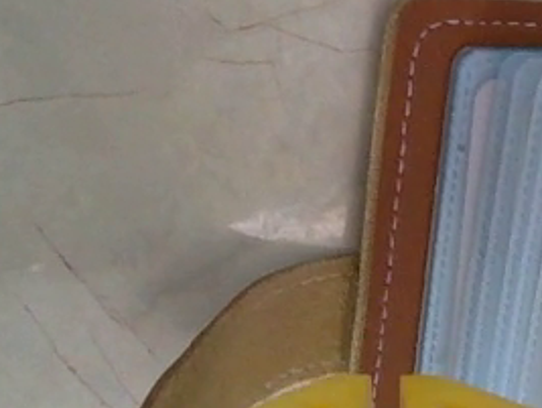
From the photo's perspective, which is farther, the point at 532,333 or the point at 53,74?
the point at 532,333

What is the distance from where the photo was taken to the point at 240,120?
112mm

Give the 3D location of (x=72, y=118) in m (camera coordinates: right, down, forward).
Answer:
(-0.026, -0.011, 0.107)

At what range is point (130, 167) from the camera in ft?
0.37

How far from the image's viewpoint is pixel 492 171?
0.12 meters

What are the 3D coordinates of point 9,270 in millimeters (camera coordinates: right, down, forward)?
(-35, 9, 115)

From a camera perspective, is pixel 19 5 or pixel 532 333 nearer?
pixel 19 5

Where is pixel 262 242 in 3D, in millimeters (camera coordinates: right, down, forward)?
(-1, 6, 121)

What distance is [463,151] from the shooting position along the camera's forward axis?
0.11 meters

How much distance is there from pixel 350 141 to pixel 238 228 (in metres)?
0.02

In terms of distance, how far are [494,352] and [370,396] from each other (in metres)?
0.05

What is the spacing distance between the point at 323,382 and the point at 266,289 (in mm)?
37

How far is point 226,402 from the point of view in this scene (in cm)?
13.0

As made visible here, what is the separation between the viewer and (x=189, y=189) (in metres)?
0.12

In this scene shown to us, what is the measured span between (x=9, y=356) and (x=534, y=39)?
88 mm

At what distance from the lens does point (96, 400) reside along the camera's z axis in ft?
0.41

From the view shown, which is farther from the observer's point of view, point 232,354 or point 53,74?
point 232,354

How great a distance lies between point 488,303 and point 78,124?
0.217 ft

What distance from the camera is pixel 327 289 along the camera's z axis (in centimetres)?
12.6

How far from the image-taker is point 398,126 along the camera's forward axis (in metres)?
0.11

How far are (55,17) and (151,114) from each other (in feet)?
0.06
